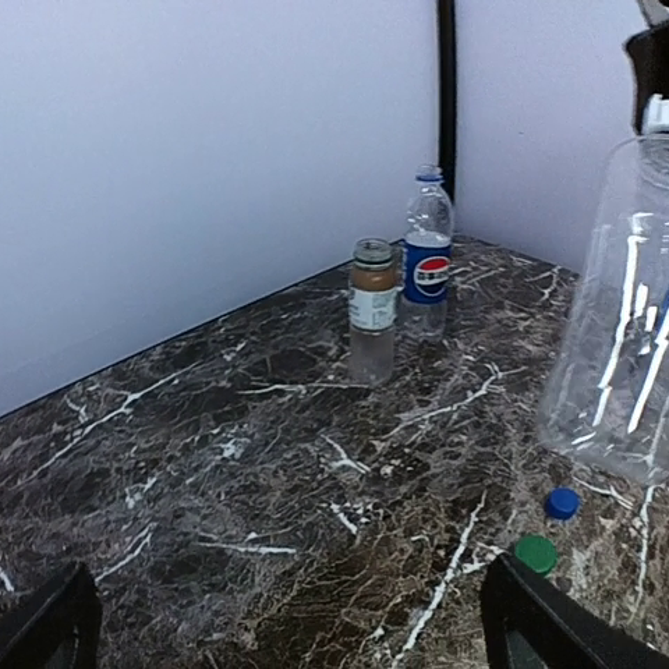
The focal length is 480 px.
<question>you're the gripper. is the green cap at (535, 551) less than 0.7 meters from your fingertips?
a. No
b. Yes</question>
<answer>b</answer>
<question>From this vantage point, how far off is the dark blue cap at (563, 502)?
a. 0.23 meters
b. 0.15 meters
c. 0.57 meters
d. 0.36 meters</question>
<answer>d</answer>
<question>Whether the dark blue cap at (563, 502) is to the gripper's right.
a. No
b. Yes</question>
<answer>b</answer>
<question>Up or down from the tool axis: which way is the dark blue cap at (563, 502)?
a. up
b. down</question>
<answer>b</answer>
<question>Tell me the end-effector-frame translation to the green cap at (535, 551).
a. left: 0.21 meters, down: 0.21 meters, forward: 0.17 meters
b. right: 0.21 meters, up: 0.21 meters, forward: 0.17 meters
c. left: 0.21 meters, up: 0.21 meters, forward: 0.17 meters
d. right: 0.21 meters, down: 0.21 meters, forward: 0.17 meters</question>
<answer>d</answer>
